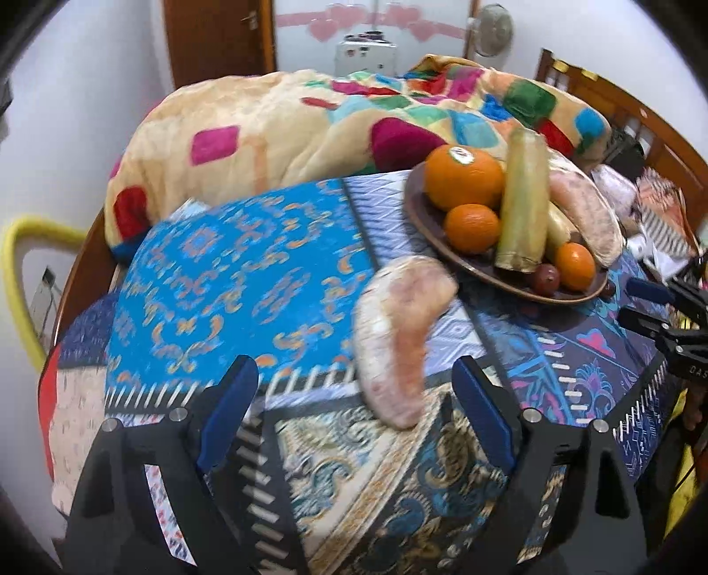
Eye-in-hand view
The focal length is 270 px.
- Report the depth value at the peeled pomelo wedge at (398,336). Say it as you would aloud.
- Thirteen centimetres.
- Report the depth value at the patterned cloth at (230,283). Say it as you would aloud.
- Seventeen centimetres.
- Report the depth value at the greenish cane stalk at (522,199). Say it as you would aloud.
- Fourteen centimetres.
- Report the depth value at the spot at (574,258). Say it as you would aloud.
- Fourteen centimetres.
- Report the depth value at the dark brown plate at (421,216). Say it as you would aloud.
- Nineteen centimetres.
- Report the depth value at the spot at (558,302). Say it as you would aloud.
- Thirteen centimetres.
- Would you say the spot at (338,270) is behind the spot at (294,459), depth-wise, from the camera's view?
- Yes.
